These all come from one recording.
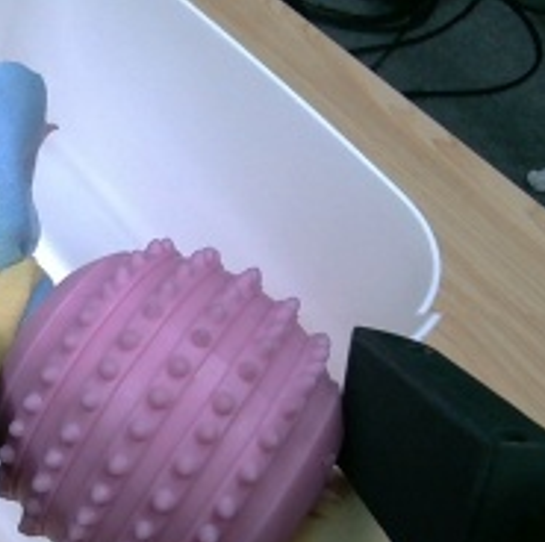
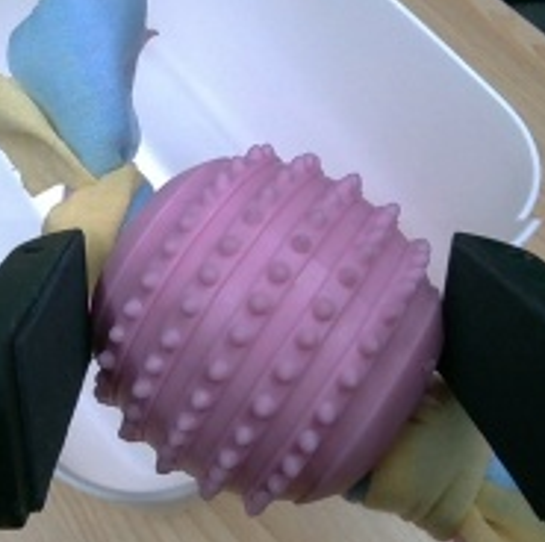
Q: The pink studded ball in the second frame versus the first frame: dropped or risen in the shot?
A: risen
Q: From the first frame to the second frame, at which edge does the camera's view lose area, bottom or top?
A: top
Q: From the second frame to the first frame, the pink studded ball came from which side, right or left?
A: right
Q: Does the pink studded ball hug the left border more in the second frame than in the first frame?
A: no
